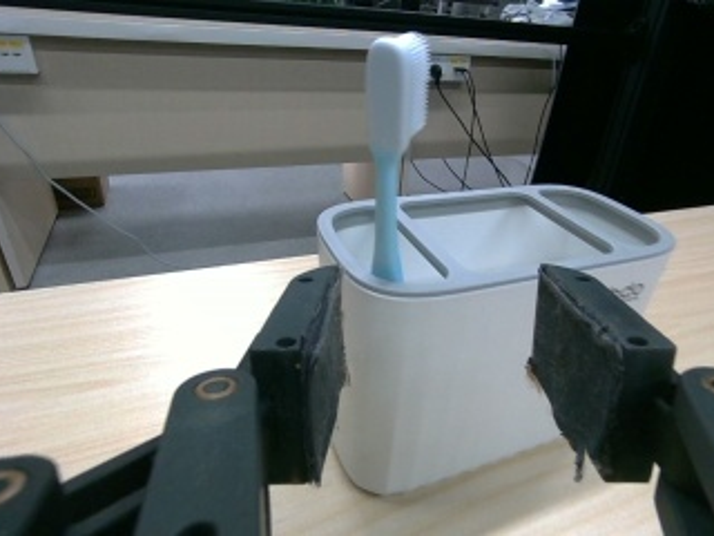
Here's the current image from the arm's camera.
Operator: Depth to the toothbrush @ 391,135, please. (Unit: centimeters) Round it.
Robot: 13 centimeters
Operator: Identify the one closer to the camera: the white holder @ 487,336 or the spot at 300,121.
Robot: the white holder @ 487,336
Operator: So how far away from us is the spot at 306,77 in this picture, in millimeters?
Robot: 1422 millimeters
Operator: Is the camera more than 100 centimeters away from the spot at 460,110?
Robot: yes
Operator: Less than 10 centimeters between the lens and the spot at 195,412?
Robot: yes
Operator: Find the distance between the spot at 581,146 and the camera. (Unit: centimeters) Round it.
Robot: 136 centimeters
